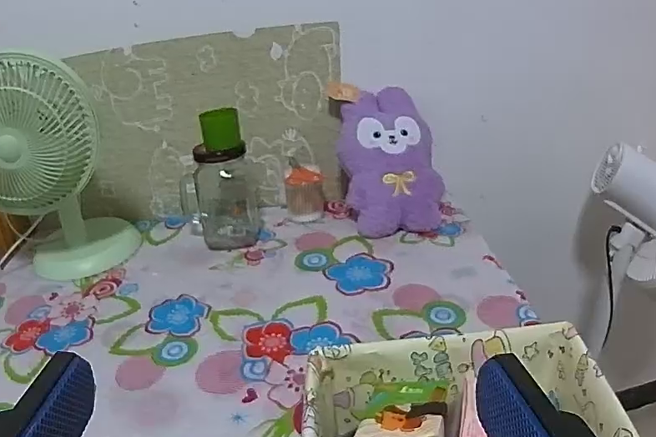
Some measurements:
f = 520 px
If I tell someone standing where the camera is to look right of the purple plush rabbit to find the green desk fan, is that correct advice?
Answer:
no
Does a tool sliding straight from the purple plush rabbit to the green cap seen at (221, 130) move toward the image's left edge?
Answer:
yes
Looking at this photo, which side of the green desk fan holds the green cap seen at (221, 130), right or left?
Answer:
right
